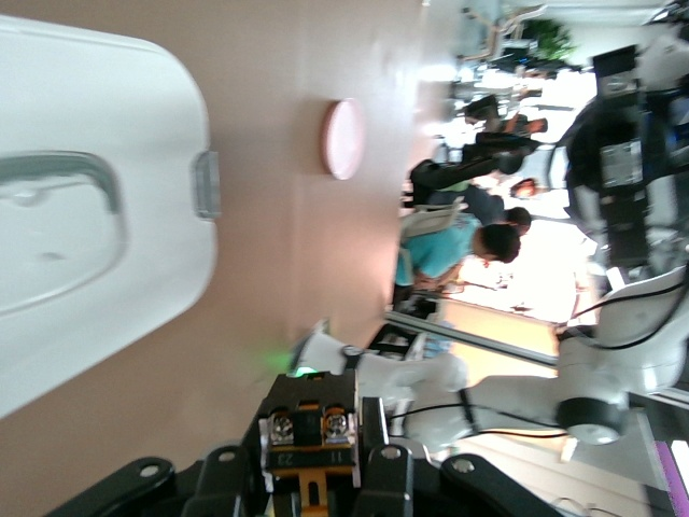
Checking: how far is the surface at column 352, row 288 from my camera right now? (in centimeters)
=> about 126.5cm
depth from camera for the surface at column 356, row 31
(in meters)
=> about 0.942m
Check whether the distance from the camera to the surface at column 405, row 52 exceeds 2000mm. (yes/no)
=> no
